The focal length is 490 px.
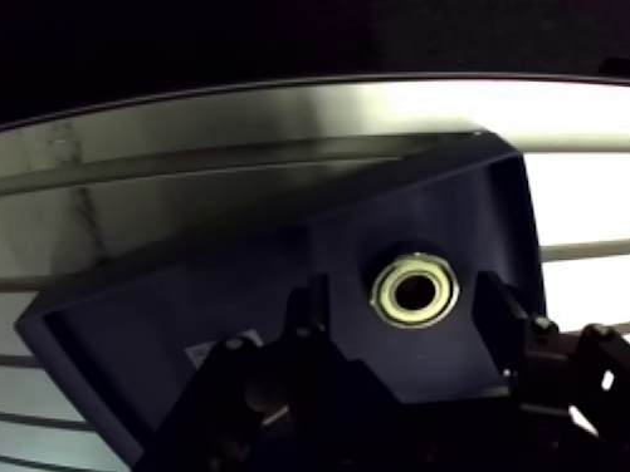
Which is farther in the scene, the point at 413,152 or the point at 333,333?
the point at 333,333

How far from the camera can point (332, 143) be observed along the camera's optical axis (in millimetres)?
177

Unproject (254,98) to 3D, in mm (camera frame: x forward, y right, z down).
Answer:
(167, -22, -49)

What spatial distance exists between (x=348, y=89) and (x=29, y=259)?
160 millimetres

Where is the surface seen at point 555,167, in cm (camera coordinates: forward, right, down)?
(17.5, 9.6, -2.8)

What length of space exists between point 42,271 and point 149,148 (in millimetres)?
85

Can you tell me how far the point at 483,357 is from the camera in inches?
8.24

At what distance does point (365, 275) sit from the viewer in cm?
18.8

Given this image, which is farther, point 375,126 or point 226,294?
point 226,294

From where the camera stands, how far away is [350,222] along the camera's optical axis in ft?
0.591

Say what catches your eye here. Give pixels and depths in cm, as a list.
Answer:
- slotted table (619, 188): 17.8 cm
- bearing (416, 289): 18.2 cm
- black tray (166, 295): 19.6 cm

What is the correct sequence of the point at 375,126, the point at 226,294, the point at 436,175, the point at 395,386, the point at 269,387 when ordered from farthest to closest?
1. the point at 395,386
2. the point at 226,294
3. the point at 375,126
4. the point at 436,175
5. the point at 269,387

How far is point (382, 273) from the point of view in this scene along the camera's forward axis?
17.5cm

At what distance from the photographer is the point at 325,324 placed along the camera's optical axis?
14.0cm

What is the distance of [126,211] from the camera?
0.185 metres

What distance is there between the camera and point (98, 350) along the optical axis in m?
0.210

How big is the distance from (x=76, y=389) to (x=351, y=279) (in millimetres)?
134

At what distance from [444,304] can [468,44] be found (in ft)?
0.322
